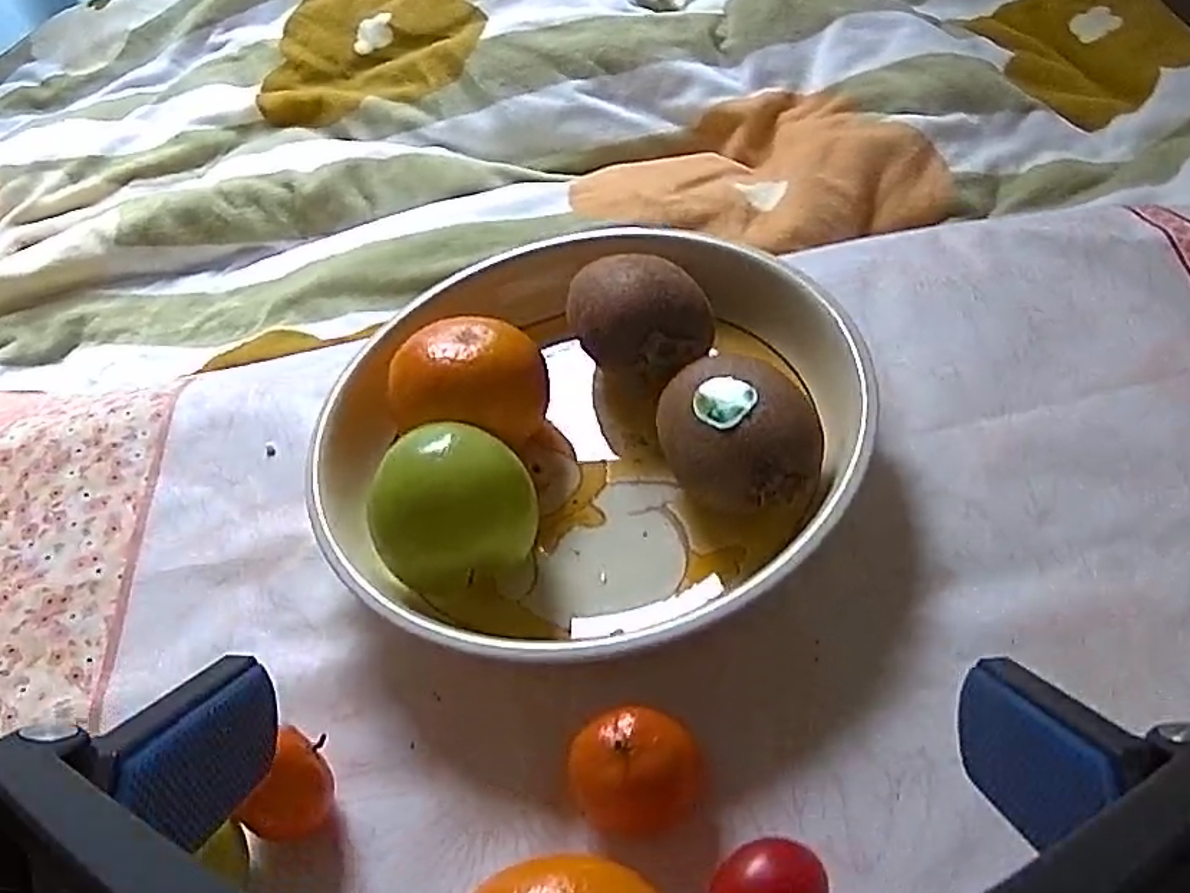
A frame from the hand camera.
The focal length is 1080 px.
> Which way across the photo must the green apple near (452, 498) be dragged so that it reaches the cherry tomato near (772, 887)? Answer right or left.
Right.
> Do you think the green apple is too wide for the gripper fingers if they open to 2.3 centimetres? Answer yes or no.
Yes.
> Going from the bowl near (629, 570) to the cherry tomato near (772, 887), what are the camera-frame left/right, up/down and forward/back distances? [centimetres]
3.5 centimetres to the right / 6.8 centimetres down / 10.4 centimetres back.
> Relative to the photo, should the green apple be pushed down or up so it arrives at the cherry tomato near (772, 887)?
Down.
